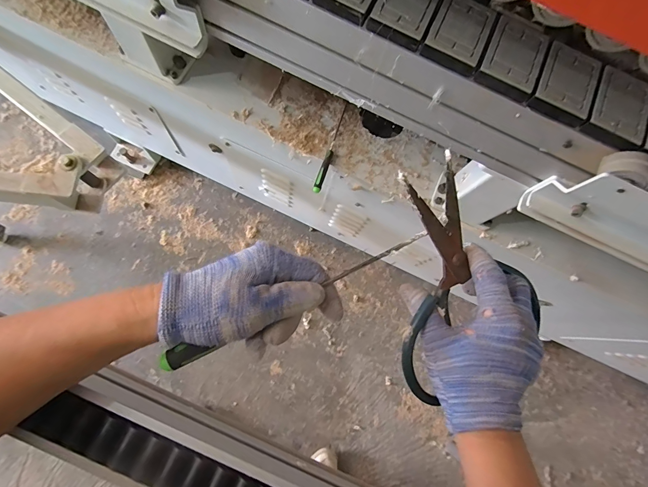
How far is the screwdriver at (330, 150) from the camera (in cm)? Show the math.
Edges: (348, 103), (314, 192)
Physical size parallel to the image plane ≈ 18.6 cm
Apparent size = √((348 - 314)² + (192 - 103)²) = 95 px
Focal length ≈ 340 px
Distance from the camera = focal length · physical size / apparent size = 340 · 18.6 / 95 = 66.6 cm
